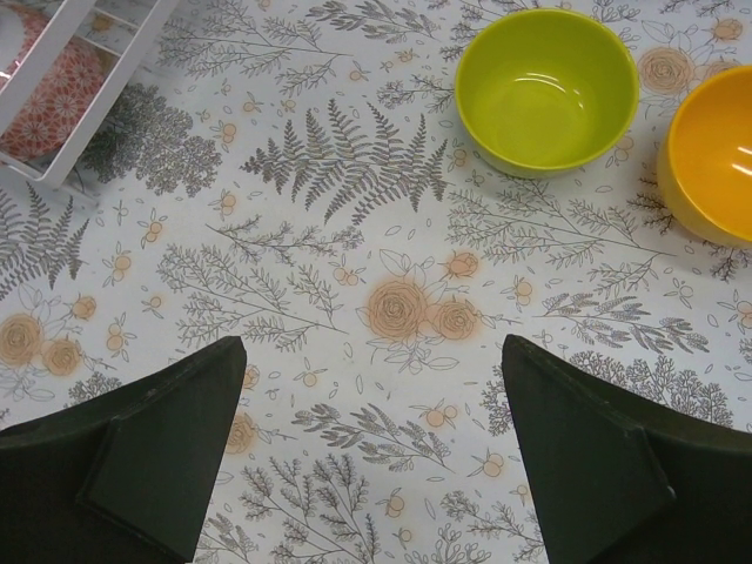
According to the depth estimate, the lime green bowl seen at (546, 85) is 0.33 meters from the camera.
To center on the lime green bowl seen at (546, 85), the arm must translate right.
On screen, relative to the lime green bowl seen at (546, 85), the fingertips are lower.
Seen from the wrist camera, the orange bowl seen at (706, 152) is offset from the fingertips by 0.22 meters right.
